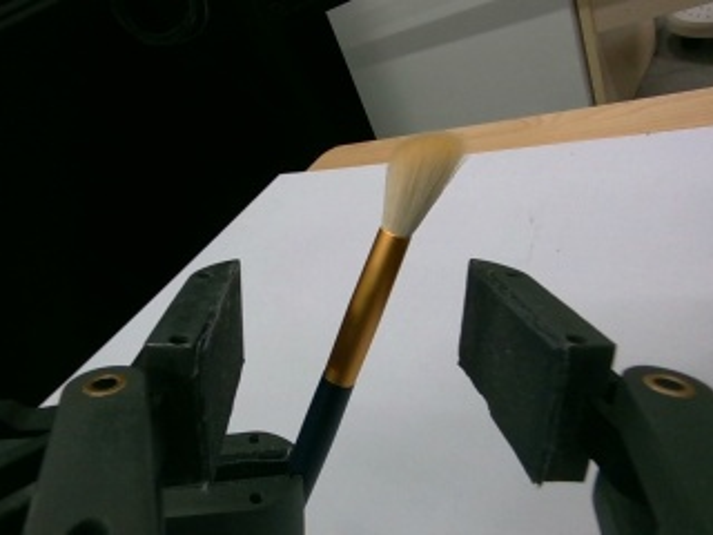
(1) What's the depth of the bristles at pixel (x=417, y=183) in this frame, in centimeters?
Solution: 9.0
(2) does the camera sit more than 7 cm from the gold ferrule at pixel (x=368, y=308)
Return a boolean.
Solution: True
(3) Taking pixel (x=493, y=304) as the closer one, how much farther is pixel (x=25, y=444), in centimeters?
Solution: 2.3
(4) how far between the bristles at pixel (x=417, y=183) and the gold ferrule at pixel (x=368, y=308)
Report lengths in centimeters.
Solution: 2.8
(5) How far do you reckon pixel (x=493, y=304) is from pixel (x=469, y=426), in centimeters?
Solution: 15.9
(6) Which lies at the greater depth: pixel (x=215, y=297) or pixel (x=469, y=426)?
Solution: pixel (x=469, y=426)
(7) Say whether pixel (x=658, y=88) is located less than 370 cm from the camera that shot this. Return a boolean.
Solution: True
(8) I'd like the distance from the camera to pixel (x=477, y=422). Report lengths in centimeters.
Solution: 23.7
